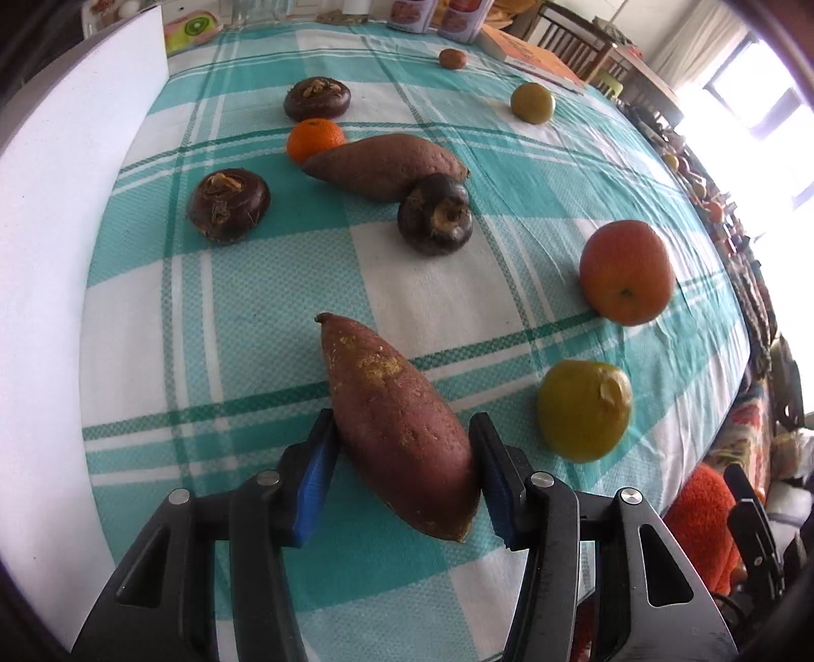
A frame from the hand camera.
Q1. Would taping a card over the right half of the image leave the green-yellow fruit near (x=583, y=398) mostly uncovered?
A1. No.

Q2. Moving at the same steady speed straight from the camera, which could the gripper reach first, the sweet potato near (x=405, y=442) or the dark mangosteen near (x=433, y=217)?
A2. The sweet potato.

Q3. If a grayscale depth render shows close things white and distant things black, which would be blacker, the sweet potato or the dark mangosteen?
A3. The dark mangosteen.

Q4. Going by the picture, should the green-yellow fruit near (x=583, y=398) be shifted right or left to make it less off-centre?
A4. Left.

